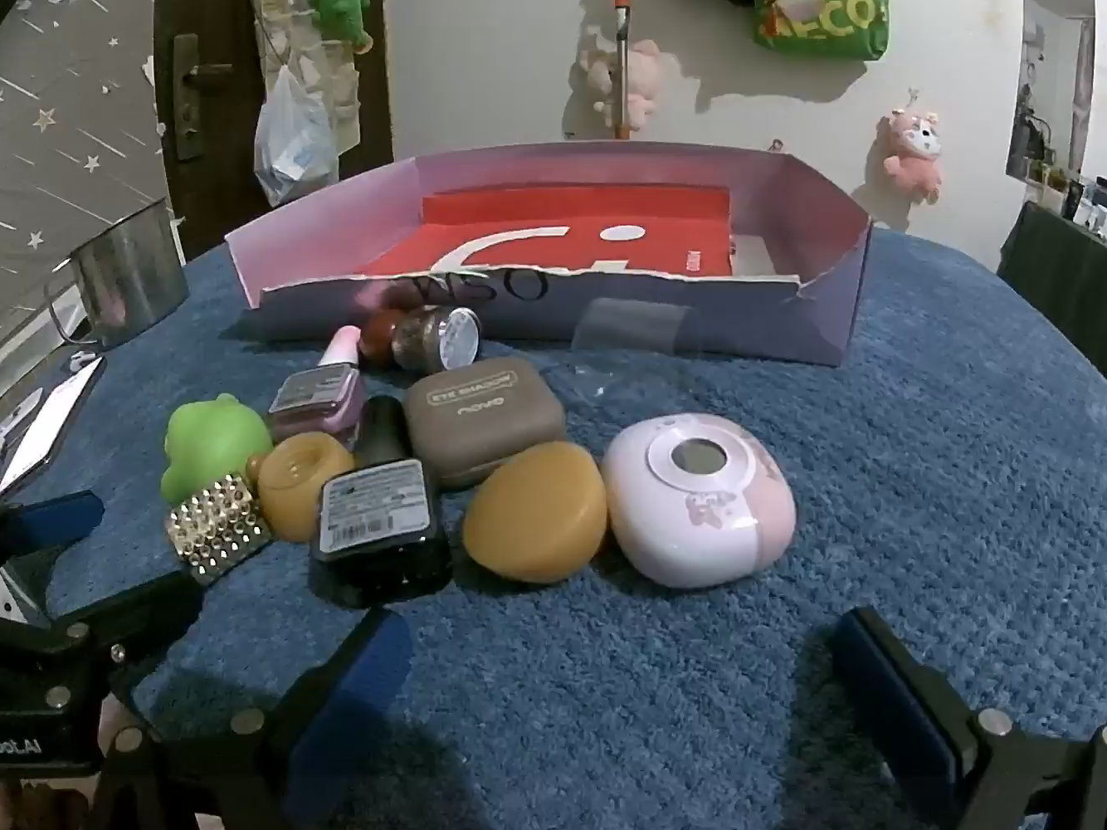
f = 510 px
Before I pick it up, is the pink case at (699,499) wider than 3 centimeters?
Yep
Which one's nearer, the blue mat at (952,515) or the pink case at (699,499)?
The pink case
